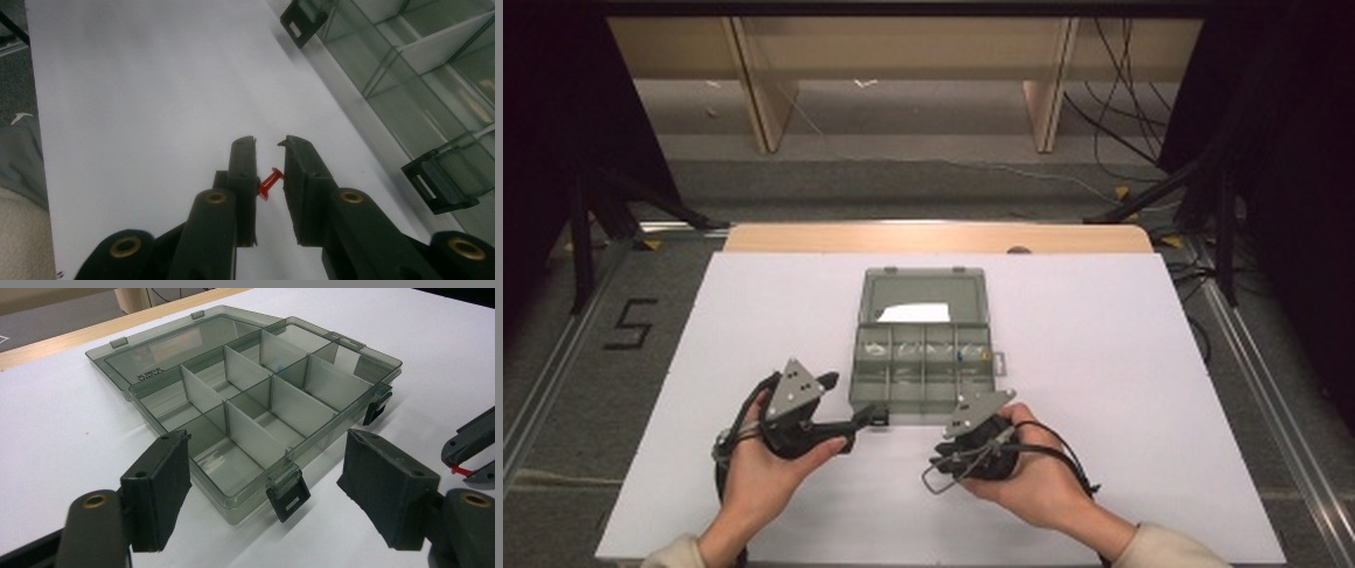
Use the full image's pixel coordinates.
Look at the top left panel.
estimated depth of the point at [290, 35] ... 17 cm.
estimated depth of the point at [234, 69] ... 17 cm.
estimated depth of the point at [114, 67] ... 17 cm.
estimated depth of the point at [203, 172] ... 14 cm.
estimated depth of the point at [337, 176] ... 14 cm.
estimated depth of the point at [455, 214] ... 13 cm.
